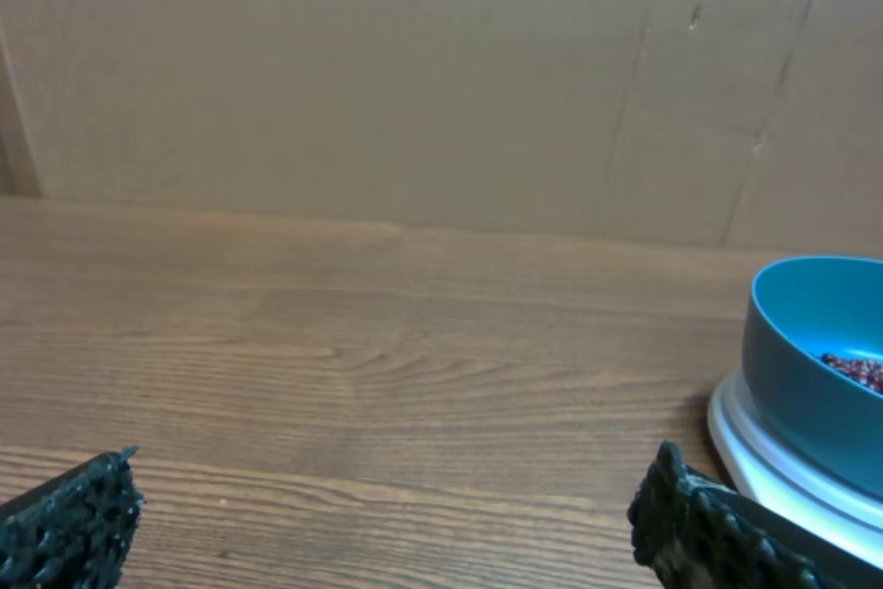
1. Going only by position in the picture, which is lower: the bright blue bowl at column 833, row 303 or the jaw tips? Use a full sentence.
The jaw tips are lower in the picture.
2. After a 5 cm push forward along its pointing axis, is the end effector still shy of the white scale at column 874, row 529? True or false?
True
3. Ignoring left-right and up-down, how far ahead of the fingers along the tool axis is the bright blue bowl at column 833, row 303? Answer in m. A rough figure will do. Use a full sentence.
In the pointing direction, the distance still to close between the jaws and the bright blue bowl at column 833, row 303 is 0.23 m.
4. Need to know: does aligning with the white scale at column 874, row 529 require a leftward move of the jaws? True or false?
False
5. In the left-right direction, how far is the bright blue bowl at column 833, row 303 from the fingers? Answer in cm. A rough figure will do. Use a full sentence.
To line the gripper up with the bright blue bowl at column 833, row 303, it needs to move 28 cm right.
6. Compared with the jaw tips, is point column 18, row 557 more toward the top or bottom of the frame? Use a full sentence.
Point column 18, row 557 is nearer the bottom of the frame than the jaw tips.
